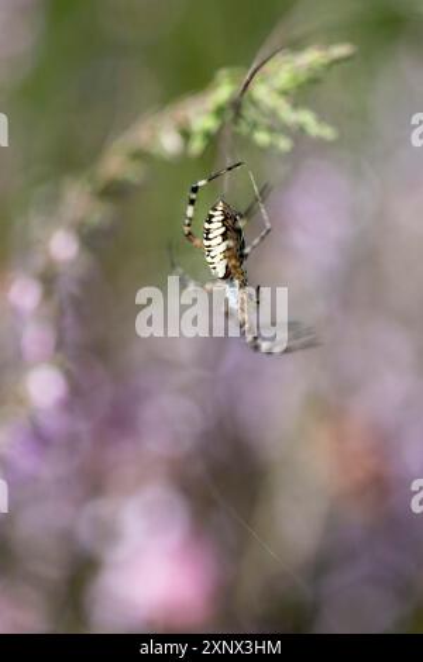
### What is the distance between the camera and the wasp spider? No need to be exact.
0.20 meters

